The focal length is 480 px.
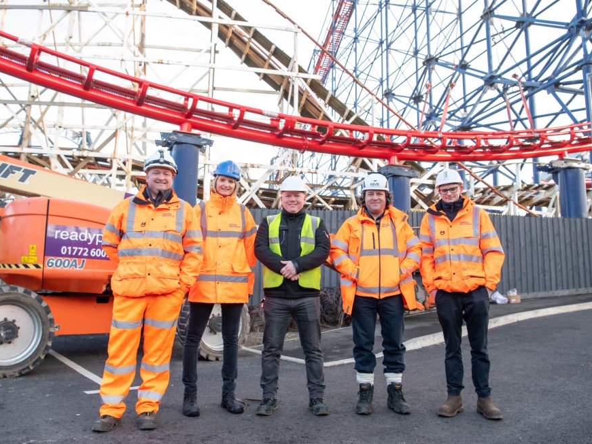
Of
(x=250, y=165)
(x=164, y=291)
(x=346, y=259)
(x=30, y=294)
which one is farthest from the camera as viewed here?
(x=250, y=165)

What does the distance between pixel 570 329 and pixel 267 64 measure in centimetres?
1090

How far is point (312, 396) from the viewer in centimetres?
385

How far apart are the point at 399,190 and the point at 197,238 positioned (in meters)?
9.22

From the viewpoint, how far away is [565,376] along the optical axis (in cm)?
485

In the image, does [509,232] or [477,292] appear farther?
[509,232]

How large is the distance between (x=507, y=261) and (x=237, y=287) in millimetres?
10718

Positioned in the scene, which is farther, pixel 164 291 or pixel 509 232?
pixel 509 232

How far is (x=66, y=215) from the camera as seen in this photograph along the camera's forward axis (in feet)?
18.0

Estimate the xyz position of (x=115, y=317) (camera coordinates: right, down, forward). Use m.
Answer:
(-1.32, 0.70, 3.48)

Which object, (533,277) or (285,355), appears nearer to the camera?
(285,355)

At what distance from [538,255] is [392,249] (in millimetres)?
10822

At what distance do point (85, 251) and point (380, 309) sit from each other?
3520 millimetres

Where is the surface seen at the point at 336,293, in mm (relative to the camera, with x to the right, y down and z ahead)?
(803, 1408, 9402)

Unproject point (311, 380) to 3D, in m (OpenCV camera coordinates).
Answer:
(0.13, 1.29, 3.88)

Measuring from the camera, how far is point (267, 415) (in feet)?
12.2

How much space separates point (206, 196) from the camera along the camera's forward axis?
1157 centimetres

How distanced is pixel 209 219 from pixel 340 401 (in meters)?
1.94

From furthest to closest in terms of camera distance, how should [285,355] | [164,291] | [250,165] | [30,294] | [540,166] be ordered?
[540,166]
[250,165]
[285,355]
[30,294]
[164,291]

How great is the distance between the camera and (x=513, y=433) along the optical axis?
3.32 m

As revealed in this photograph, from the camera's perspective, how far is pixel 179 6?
1406cm

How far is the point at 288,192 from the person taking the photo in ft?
13.6

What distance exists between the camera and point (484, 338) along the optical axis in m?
3.86
